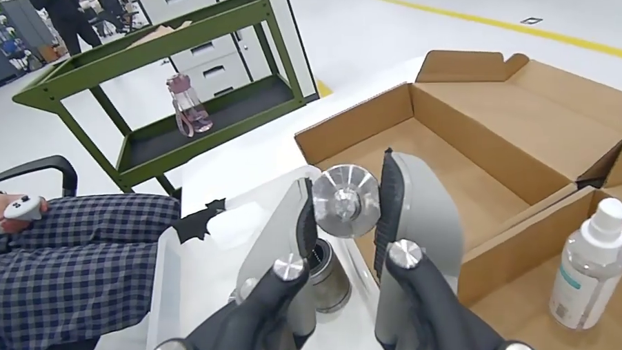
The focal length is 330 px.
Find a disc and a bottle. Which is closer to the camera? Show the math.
Disc: pixel (341, 201), depth ≈ 12.3 cm
Bottle: pixel (589, 270), depth ≈ 21.6 cm
Compare the depths: 12.3 < 21.6
Closer to the camera: disc
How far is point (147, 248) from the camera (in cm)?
63.2
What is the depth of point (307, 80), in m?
2.176
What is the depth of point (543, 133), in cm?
39.3
